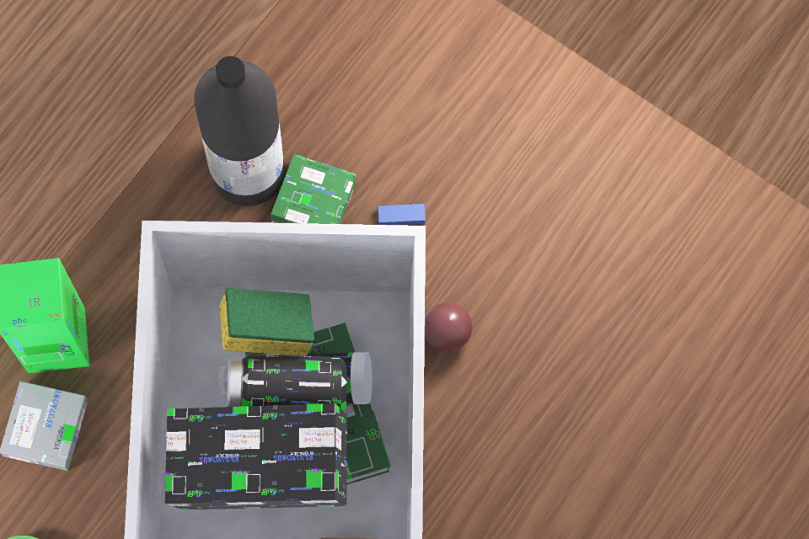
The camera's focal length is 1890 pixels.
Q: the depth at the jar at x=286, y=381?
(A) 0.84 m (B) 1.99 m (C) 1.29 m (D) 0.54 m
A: B
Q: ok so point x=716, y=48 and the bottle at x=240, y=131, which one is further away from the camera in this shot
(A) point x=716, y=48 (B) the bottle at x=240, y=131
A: A
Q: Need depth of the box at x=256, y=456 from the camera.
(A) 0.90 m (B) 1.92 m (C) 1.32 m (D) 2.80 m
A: B
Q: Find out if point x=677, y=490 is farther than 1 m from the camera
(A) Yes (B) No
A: A
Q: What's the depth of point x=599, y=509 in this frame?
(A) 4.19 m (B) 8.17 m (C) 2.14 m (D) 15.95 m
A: C
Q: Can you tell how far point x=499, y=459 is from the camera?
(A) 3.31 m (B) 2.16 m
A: B
